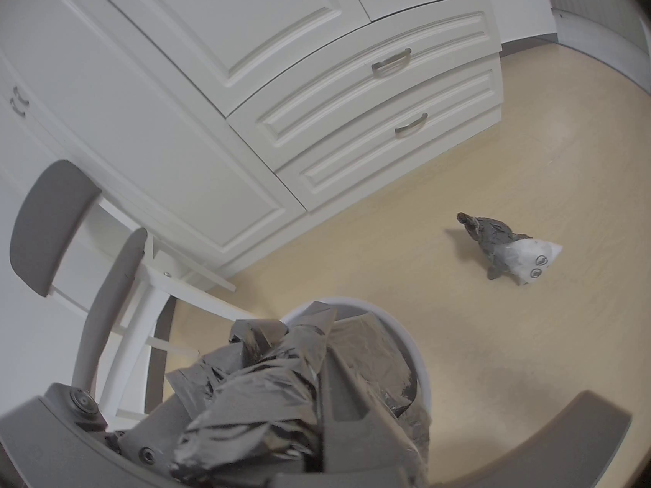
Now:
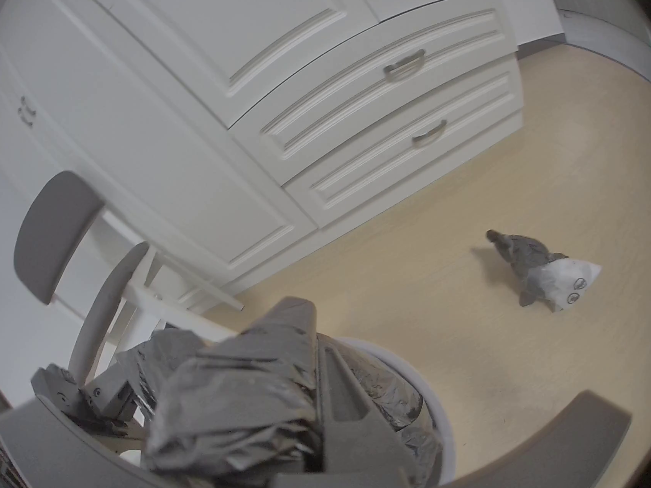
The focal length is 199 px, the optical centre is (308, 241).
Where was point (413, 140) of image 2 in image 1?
[396, 131]
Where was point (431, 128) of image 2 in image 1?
[413, 120]
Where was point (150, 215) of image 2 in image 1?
[146, 201]
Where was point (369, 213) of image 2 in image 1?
[354, 198]
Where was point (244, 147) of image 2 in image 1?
[240, 135]
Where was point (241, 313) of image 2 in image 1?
[235, 295]
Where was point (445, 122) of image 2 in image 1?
[427, 114]
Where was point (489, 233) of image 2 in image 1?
[459, 215]
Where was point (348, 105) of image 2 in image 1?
[338, 98]
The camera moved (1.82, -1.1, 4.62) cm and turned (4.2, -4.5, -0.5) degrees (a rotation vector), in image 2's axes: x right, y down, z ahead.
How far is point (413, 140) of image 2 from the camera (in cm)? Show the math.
Match in image 1: (396, 131)
Lens distortion: too large to triangulate
Estimated depth ≈ 43.4 cm
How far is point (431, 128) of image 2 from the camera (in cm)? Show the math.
Match in image 1: (413, 120)
Lens distortion: too large to triangulate
Estimated depth ≈ 41.1 cm
